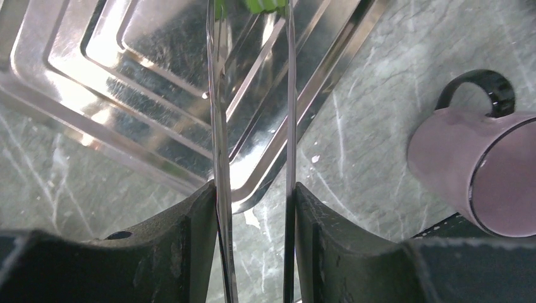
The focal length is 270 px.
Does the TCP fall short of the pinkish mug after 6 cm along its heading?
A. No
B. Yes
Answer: A
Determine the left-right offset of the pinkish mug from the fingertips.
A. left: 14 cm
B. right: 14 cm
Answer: B
